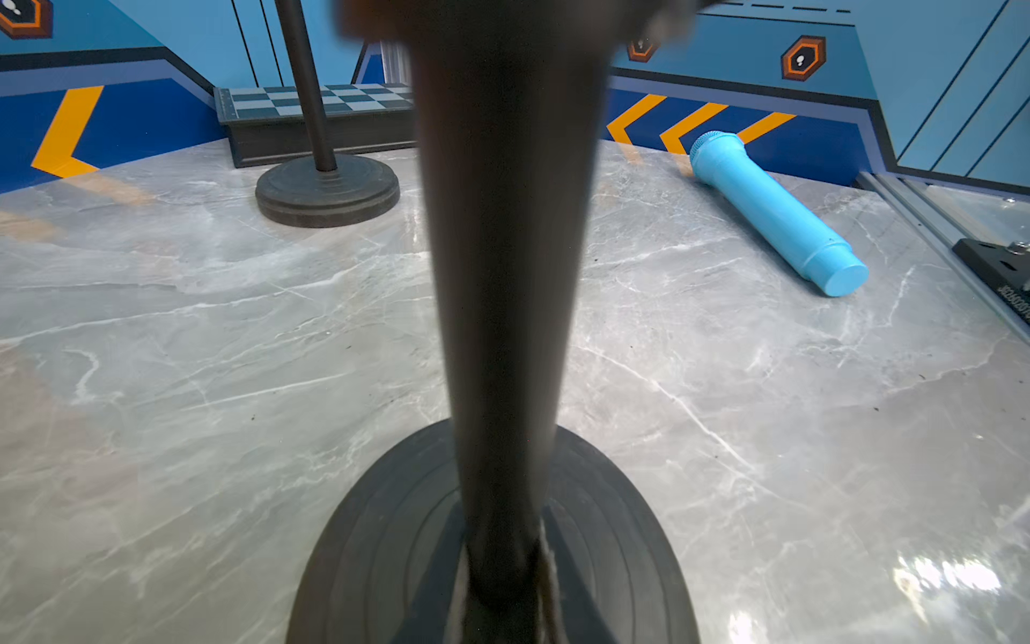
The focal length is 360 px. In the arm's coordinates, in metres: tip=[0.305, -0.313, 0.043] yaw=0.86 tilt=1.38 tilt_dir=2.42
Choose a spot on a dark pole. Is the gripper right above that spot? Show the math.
Dark pole: pixel (306, 81)
Spot straight below the gripper: (504, 519)
Gap right in the picture ~ -0.150 m
Gap up in the picture ~ 0.264 m
Picture right, in the arm's axes = (cos(yaw), sin(yaw)) = (cos(0.86), sin(0.86)) = (0.652, 0.758)
Picture up, in the arm's axes = (-sin(yaw), cos(yaw)) = (-0.758, 0.652)
Move = gap right * picture right + gap up * picture up = -0.150 * (0.652, 0.758) + 0.264 * (-0.758, 0.652) = (-0.298, 0.058) m
Goal = tip + move = (0.305, -0.313) + (-0.298, 0.058) = (0.007, -0.255) m
Distance to move = sqrt((-0.298)**2 + 0.058**2) = 0.304 m
Lined up (within 0.02 m)? 0.304 >= 0.02, so no
